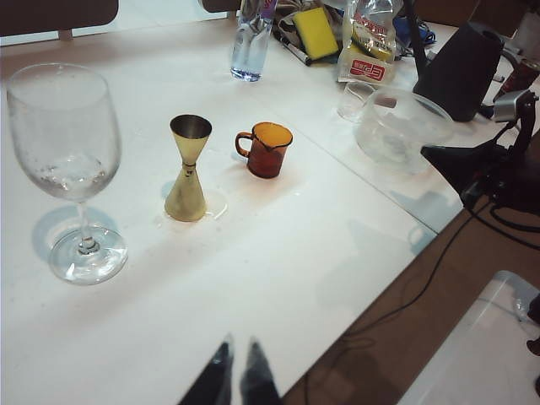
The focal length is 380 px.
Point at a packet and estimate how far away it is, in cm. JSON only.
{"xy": [366, 56], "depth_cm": 78.9}
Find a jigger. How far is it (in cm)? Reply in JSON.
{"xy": [184, 202], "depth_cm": 45.7}
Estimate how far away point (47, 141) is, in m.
0.27
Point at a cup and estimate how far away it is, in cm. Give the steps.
Location: (271, 138)
Opposite edges: (251, 171), (270, 122)
Span in pixels = sqrt((270 - 251)**2 + (171 - 122)**2) = 53 px
Physical span ~ 7.6 cm
Depth = focal length * physical span / span in pixels = 380 * 7.6 / 53 = 54.5 cm
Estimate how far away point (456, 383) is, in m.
0.40
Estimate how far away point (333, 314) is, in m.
0.42
